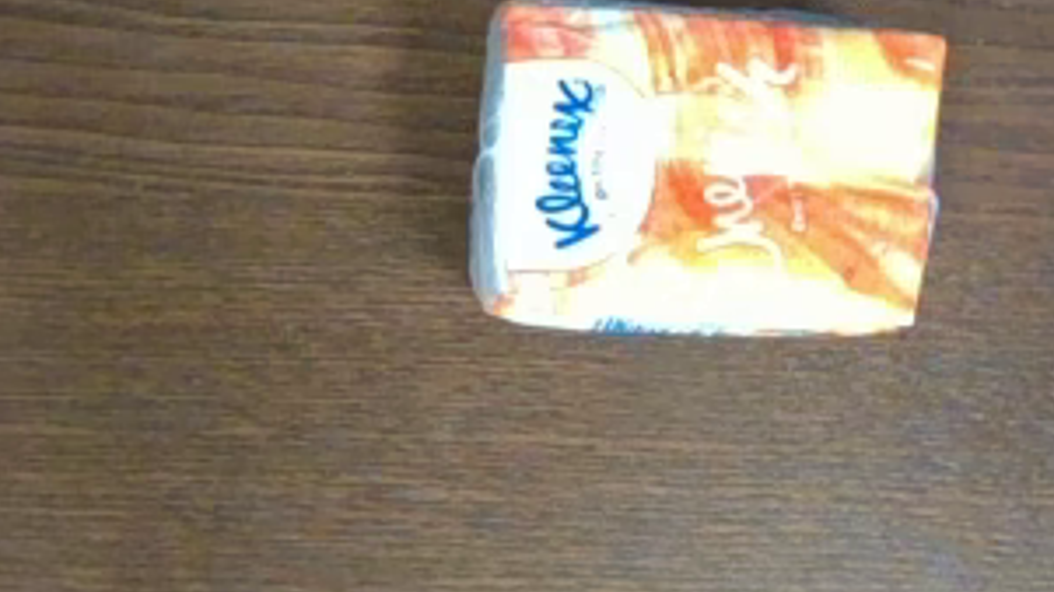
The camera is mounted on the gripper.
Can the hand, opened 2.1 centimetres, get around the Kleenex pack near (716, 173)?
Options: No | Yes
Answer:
No
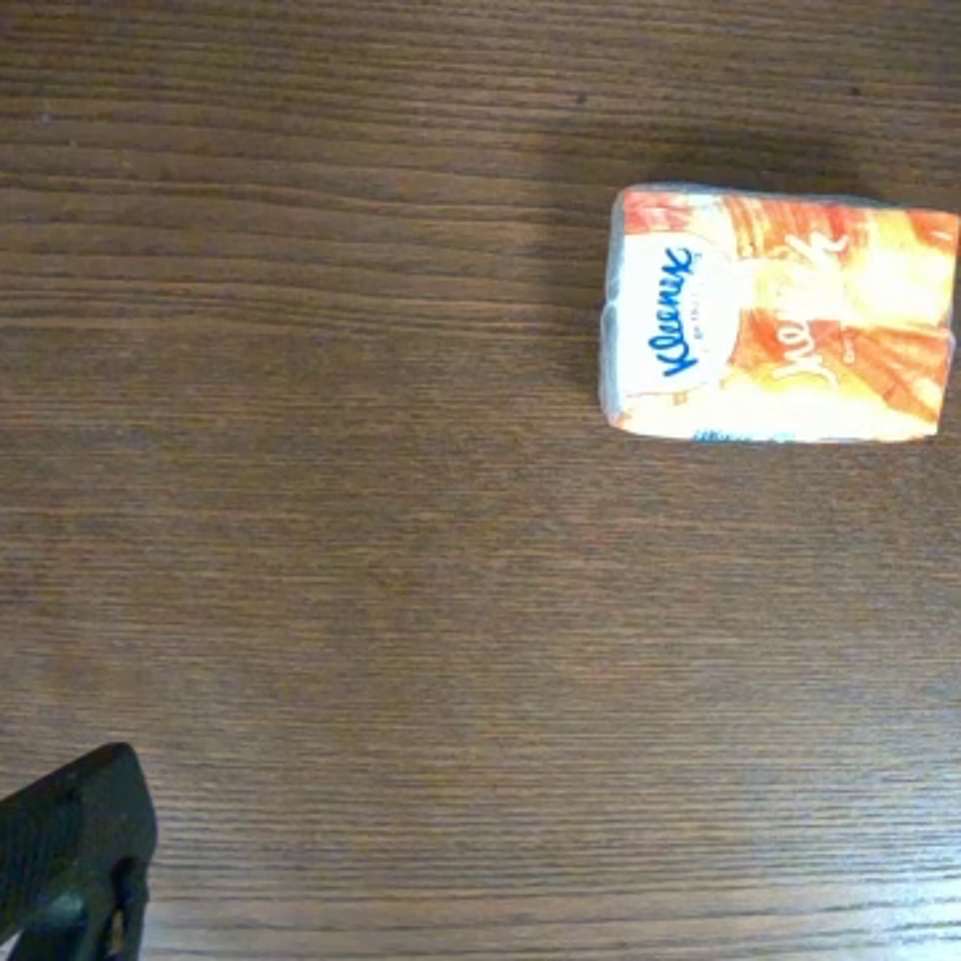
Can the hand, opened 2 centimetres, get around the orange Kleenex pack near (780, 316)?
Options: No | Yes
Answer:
No
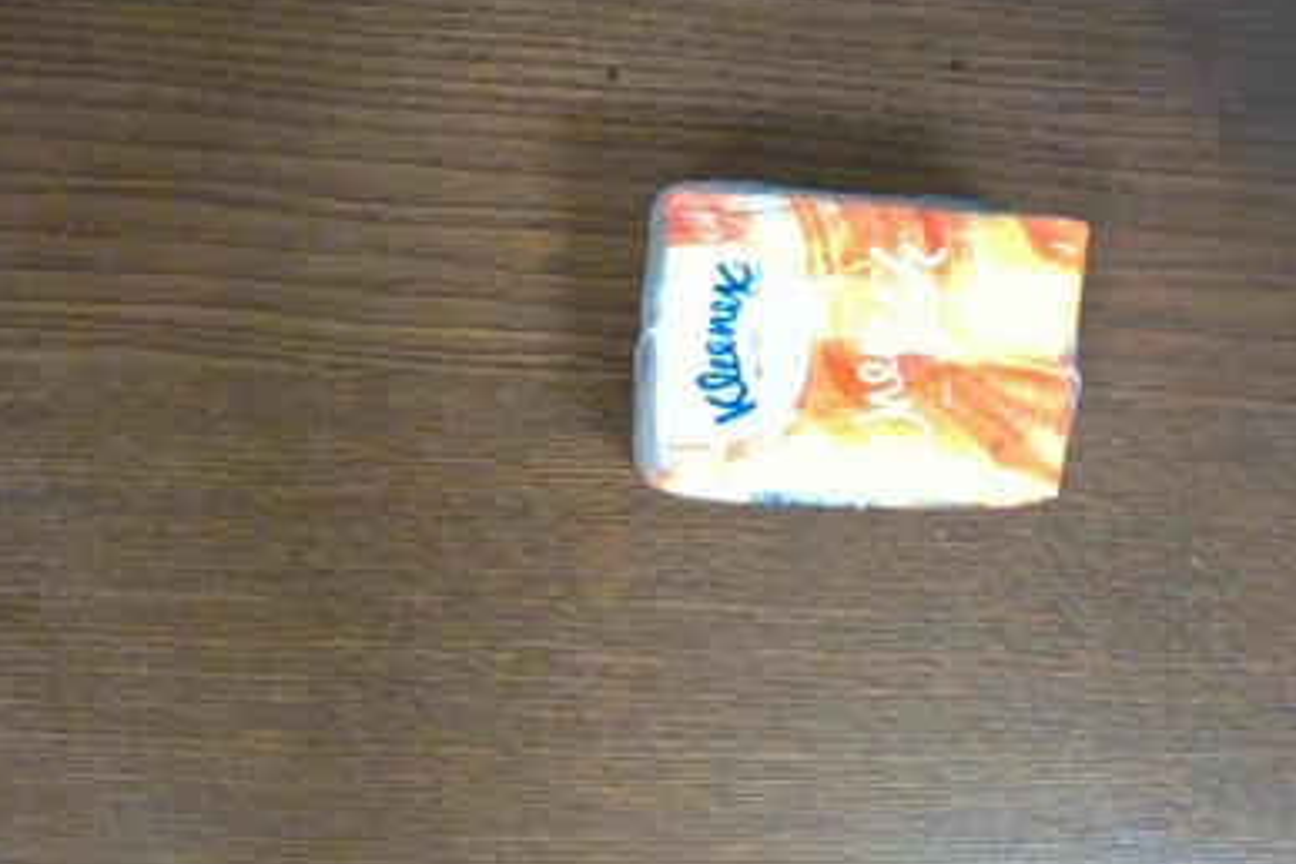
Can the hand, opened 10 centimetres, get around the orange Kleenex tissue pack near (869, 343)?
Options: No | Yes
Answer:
Yes
